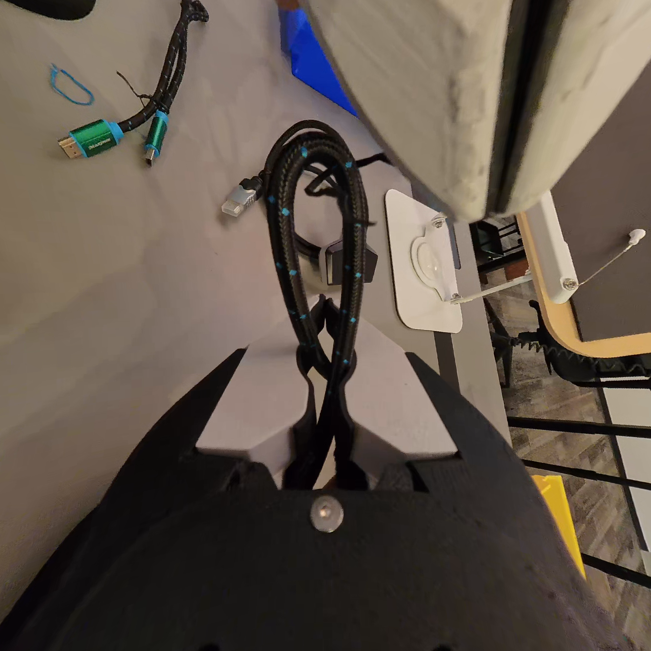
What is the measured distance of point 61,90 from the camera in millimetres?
211

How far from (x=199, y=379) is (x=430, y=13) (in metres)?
0.24

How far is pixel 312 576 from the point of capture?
0.04 metres

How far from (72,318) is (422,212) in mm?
484

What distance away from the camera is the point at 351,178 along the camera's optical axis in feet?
0.22

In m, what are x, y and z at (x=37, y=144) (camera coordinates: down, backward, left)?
(-0.130, -0.197, 0.208)

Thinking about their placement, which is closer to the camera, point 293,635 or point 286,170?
point 293,635

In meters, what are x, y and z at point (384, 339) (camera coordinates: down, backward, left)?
(0.005, -0.101, -0.022)

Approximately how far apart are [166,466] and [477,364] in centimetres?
52.2

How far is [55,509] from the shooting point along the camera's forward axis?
166 mm

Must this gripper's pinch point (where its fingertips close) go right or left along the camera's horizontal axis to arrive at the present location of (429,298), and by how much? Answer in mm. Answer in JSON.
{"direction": "right", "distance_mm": 165}

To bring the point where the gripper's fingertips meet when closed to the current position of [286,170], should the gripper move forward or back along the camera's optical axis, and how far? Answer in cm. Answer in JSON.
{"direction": "back", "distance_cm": 9.2}

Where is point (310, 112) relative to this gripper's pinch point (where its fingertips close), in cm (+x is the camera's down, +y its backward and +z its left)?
(-27.2, -21.5, 2.1)

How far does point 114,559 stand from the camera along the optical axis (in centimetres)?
4.7

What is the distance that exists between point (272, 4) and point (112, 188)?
369 millimetres

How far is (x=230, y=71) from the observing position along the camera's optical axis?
1.007 ft

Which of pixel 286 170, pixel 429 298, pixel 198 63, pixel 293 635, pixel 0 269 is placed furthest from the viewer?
pixel 429 298

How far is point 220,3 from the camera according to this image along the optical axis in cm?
31.9

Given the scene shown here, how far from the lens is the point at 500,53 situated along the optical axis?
3.0 cm

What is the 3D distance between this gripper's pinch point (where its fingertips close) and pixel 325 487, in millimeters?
197

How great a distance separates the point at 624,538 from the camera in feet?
9.48

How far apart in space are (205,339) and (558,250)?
343 mm

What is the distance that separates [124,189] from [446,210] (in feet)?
0.90

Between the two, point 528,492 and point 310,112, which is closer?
point 528,492

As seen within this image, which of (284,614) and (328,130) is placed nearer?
(284,614)

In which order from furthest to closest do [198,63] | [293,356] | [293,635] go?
[198,63], [293,356], [293,635]

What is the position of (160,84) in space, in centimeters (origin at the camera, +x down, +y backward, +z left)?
(-21.1, -23.9, 14.4)
